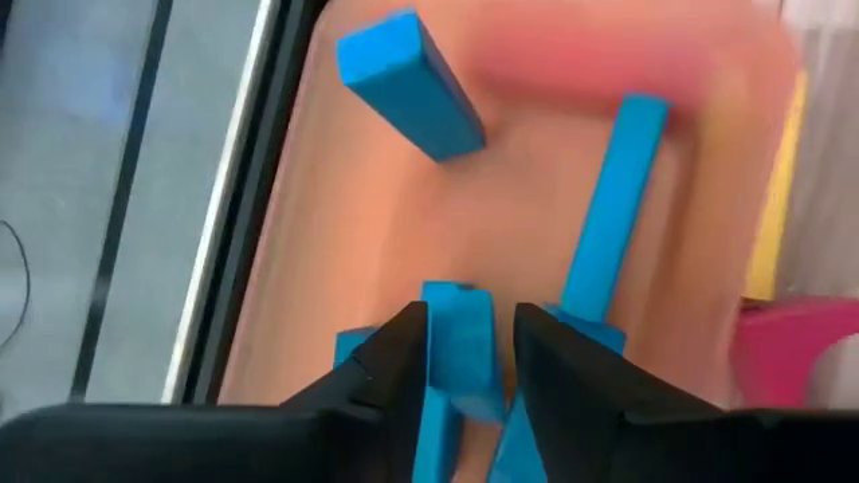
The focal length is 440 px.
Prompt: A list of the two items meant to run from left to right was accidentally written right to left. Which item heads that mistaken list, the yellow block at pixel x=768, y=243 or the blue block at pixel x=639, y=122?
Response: the yellow block

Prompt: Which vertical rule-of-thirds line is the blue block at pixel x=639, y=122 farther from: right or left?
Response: left

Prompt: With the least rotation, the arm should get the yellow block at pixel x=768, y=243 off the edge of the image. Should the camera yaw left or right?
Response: left

